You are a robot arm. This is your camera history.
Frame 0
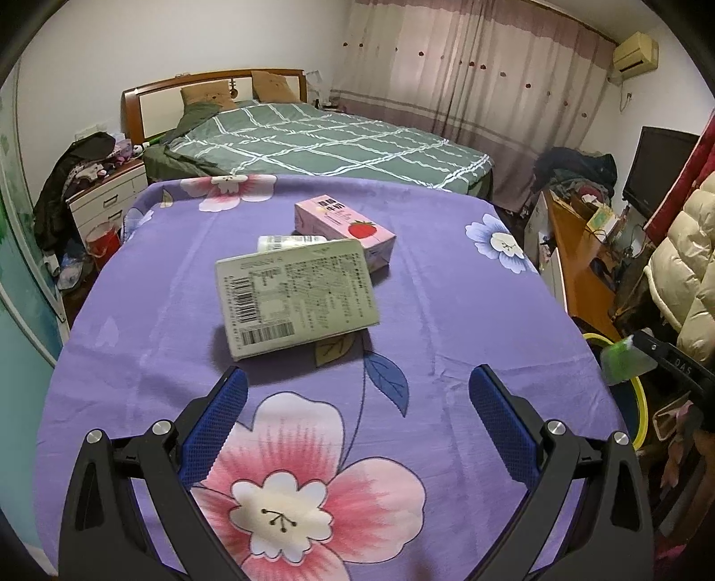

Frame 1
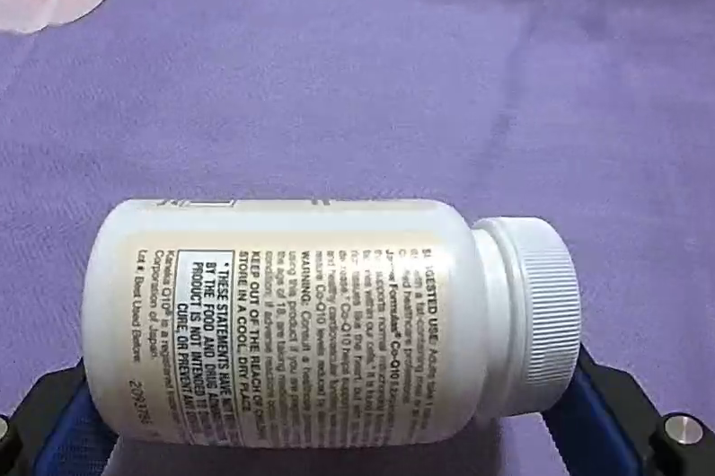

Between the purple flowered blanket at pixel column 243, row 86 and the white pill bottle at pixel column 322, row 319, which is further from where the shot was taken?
purple flowered blanket
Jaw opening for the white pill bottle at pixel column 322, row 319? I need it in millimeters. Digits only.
42
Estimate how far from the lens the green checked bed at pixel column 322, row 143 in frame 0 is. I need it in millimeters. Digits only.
1298
